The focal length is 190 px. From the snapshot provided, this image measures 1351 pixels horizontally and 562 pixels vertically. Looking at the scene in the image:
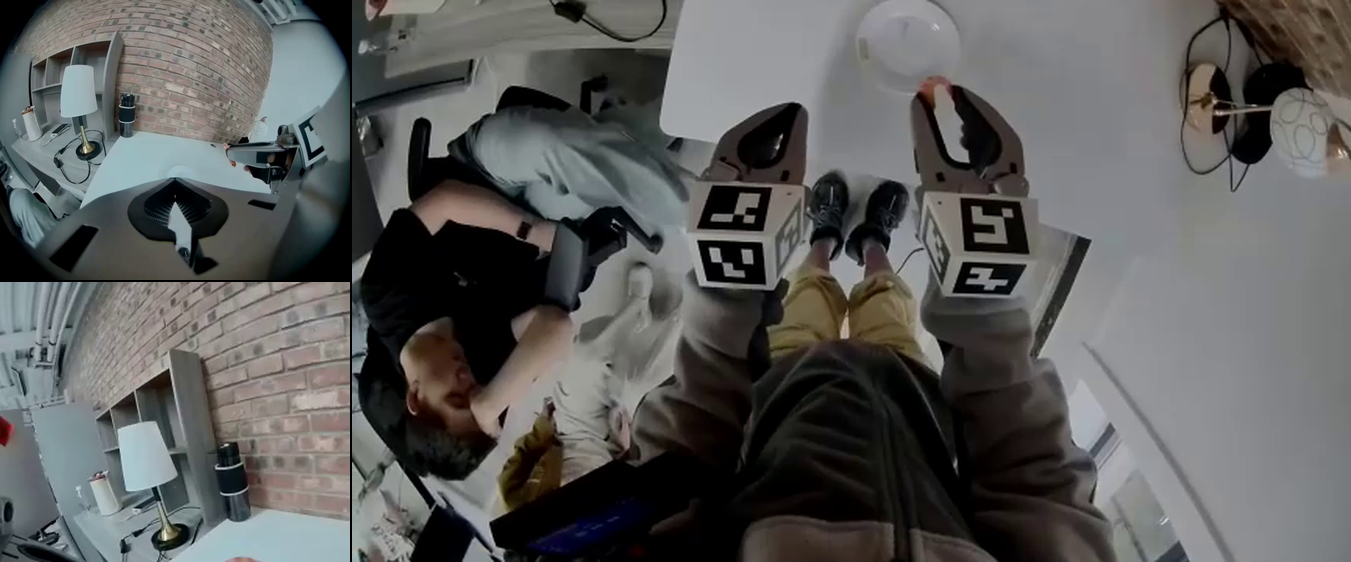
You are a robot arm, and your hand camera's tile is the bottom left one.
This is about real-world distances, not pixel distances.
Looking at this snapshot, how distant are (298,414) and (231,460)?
0.747 ft

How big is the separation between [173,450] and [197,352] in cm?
36.8

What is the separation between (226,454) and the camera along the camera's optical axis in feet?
1.698

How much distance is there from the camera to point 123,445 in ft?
1.788

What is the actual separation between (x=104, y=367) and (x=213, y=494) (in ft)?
4.331

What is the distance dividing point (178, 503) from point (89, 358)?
163.4 cm

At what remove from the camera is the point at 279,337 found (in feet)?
1.536

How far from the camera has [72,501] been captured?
1443 millimetres

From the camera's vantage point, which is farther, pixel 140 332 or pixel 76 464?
pixel 76 464

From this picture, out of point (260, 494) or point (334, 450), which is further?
point (260, 494)

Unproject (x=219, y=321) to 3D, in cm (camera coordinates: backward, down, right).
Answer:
(-63.1, -34.2, 12.6)

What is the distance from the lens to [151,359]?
984 millimetres

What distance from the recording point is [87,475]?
1553 mm

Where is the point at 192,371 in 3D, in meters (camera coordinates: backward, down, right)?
(-0.667, -0.172, 0.053)

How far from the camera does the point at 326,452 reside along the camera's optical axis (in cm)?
37.1

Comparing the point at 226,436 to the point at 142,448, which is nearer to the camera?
the point at 142,448

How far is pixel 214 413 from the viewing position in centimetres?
68.6

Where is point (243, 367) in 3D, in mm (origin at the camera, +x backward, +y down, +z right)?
(-570, -176, 196)

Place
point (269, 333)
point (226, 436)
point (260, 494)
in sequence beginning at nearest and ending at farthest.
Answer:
point (269, 333)
point (260, 494)
point (226, 436)

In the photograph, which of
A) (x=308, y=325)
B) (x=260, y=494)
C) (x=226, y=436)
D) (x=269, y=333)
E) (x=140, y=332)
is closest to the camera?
(x=308, y=325)

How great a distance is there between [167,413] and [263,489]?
1.715ft

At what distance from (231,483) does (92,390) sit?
1.728m

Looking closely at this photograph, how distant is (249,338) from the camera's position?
0.544 m
